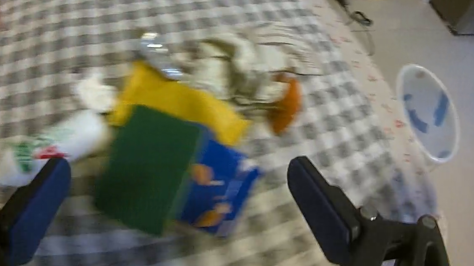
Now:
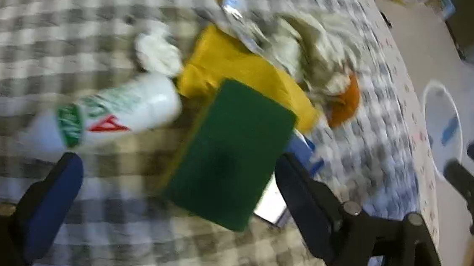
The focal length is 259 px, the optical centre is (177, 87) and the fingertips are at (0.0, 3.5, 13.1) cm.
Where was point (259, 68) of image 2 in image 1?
[176, 92]
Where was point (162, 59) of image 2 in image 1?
[96, 98]
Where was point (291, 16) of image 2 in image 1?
[210, 39]
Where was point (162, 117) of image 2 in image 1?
[97, 145]
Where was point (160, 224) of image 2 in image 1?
[104, 236]
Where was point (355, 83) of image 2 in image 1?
[295, 88]
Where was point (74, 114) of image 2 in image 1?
[24, 147]
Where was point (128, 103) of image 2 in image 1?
[64, 135]
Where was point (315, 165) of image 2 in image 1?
[249, 174]
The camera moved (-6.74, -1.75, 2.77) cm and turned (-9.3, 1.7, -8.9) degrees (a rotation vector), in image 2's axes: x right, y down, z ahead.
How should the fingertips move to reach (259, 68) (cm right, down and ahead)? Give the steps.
Same point in image 1: (176, 92)
Lens distortion: small
Corrected for the turn = (176, 92) rotated by (9.3, -1.7, 8.9) degrees = (171, 49)
Shift in x = 171 - 259 = -88 px
Pixels from centre = 171 - 177 = -6 px
Depth = (focal length × move right - pixels from centre × move ahead) / shift = (259 × (-6.74) - (-6) × 2.77) / (-88) = (-1745.66 - (-16.62)) / (-88) = -1729.04 / (-88) = 19.6 cm
Right of the camera ≈ 6.5 cm
Down from the camera ≈ -1.5 cm
Offset = (right, down, depth) - fingertips = (6.5, -1.5, 19.6) - (0.0, 3.5, 13.1) = (6.5, -5.0, 6.5) cm
Between the fingers? no
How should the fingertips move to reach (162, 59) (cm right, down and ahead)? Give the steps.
Same point in image 1: (96, 98)
Lens distortion: small
Corrected for the turn = (96, 98) rotated by (9.3, -1.7, 8.9) degrees = (89, 42)
Shift in x = 89 - 162 = -73 px
Pixels from centre = 89 - 177 = -88 px
Depth = (focal length × move right - pixels from centre × move ahead) / shift = (259 × (-6.74) - (-88) × 2.77) / (-73) = (-1745.66 - (-243.76)) / (-73) = -1501.9 / (-73) = 20.6 cm
Right of the camera = (x - centre x) × depth / focal length = (162 - 177) × 20.6 / 259 = -1.2 cm
Down from the camera = (y - centre y) × depth / focal length = (59 - 87) × 20.6 / 259 = -2.2 cm
Offset = (right, down, depth) - fingertips = (-1.2, -2.2, 20.6) - (0.0, 3.5, 13.1) = (-1.2, -5.7, 7.5) cm
Between the fingers? no
